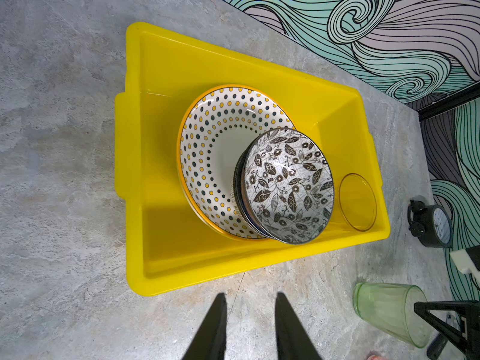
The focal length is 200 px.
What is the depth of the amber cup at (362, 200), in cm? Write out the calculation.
True size ≈ 6.1 cm
Edge pixels: (341, 207), (375, 197)
Apparent size = √((375 − 341)² + (207 − 197)²) = 35 px
Distance from the camera = focal length × true size / apparent size = 200 × 6.1 / 35 = 34.9 cm
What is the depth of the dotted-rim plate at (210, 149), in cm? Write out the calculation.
True size ≈ 18.4 cm
Edge pixels: (212, 222), (248, 89)
Apparent size = √((248 − 212)² + (222 − 89)²) = 138 px
Distance from the camera = focal length × true size / apparent size = 200 × 18.4 / 138 = 26.7 cm
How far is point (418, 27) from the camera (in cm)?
47.1
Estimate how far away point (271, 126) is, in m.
0.330
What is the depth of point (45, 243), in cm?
21.1
